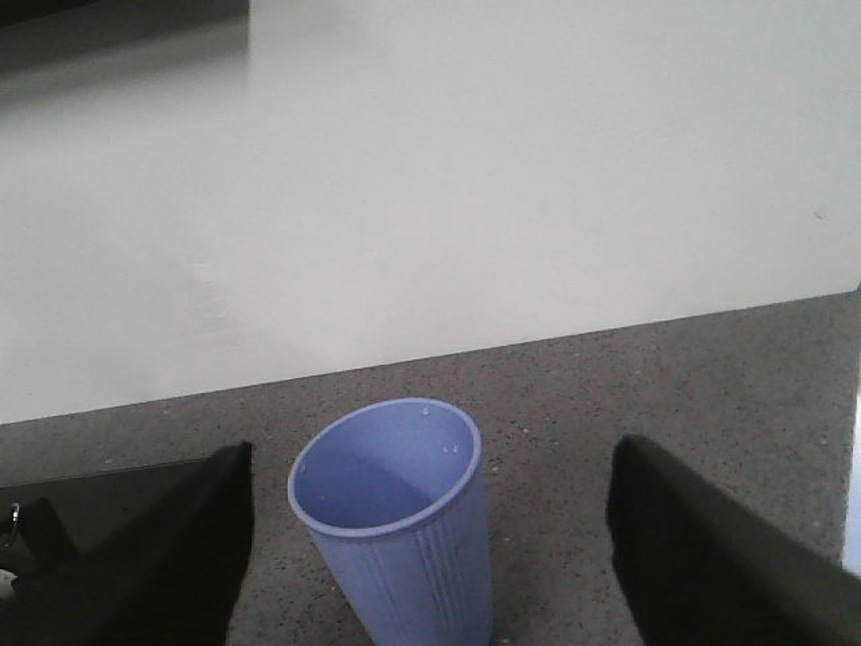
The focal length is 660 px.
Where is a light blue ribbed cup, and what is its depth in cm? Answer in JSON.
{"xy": [386, 487], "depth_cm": 33.2}
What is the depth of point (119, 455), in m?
0.539
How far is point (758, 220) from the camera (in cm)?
49.2
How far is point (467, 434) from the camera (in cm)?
29.4
